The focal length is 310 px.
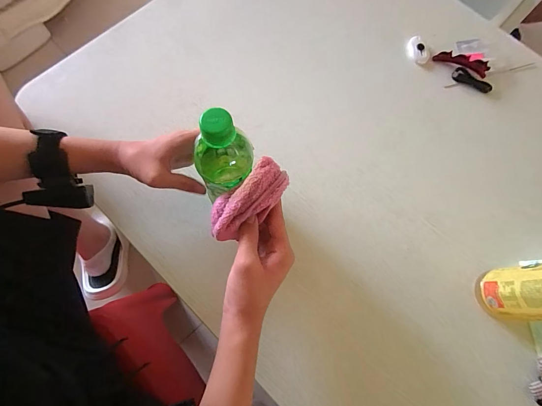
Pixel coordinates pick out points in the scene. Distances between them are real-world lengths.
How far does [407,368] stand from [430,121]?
394 millimetres

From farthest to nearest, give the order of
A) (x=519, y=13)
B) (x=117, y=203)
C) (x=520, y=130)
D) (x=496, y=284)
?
(x=519, y=13), (x=520, y=130), (x=117, y=203), (x=496, y=284)

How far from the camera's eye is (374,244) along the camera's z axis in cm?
46.7

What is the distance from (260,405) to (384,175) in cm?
51.6

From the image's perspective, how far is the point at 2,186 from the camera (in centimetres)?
37.0

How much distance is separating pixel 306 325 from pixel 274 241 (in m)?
0.167

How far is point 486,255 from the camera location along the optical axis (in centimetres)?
47.3

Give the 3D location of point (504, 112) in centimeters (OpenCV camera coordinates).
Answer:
(40.7, -15.8, 54.4)

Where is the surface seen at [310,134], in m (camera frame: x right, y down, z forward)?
(0.065, -0.113, 0.520)

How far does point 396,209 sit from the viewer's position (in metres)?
0.486

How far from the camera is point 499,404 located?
1.330 feet

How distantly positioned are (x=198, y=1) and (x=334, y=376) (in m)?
0.684

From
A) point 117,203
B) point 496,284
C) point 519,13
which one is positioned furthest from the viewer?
point 519,13

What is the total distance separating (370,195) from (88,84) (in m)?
0.514

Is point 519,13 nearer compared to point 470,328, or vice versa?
point 470,328

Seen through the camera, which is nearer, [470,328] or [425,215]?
[470,328]

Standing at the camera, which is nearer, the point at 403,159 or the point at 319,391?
the point at 319,391

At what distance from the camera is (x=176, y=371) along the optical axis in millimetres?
516

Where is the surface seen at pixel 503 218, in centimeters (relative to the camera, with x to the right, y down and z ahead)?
(36.7, 2.5, 49.4)

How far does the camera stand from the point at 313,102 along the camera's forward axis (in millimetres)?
538

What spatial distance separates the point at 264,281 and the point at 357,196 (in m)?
0.238

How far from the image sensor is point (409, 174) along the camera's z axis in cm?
51.1

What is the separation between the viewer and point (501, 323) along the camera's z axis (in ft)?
1.415
